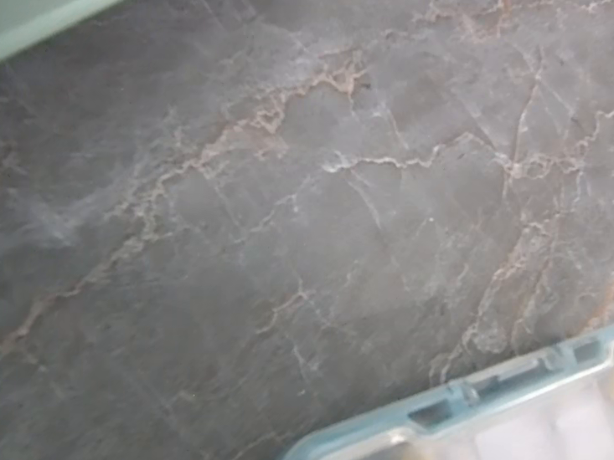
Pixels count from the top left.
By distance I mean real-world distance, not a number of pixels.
Estimate the distance that separates the spot at (182, 104) and the spot at (251, 380). 2.1 inches.
How much more depth does the spot at (385, 28) have than the spot at (380, 398)? 1.1 inches.
The spot at (545, 109) is it farther from camera than the spot at (251, 380)? Reply YES or NO. YES.
What is the direct line distance between the spot at (385, 28) and the spot at (428, 419)? 3.6 inches.
Guess how far the spot at (380, 424) is from the lens. 4.5 inches.
